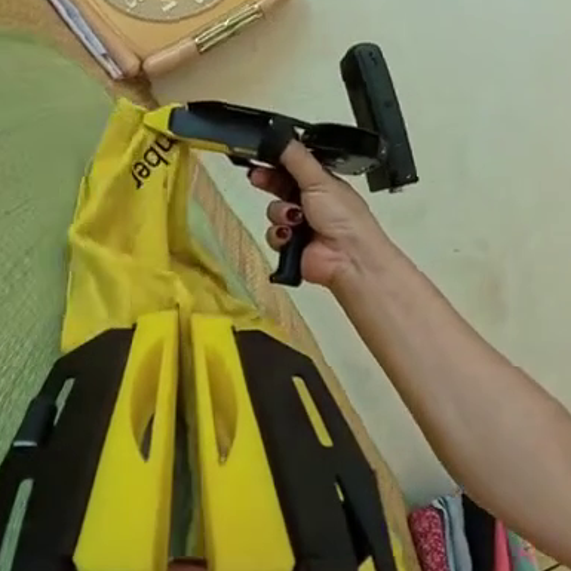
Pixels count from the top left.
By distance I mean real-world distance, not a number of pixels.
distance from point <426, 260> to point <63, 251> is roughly 40 inches
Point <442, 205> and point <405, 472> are 43 inches apart.
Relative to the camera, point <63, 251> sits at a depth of 11 inches.
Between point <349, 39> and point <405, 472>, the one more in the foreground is point <349, 39>.
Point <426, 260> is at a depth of 45 inches.
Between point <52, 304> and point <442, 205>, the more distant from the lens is point <442, 205>.
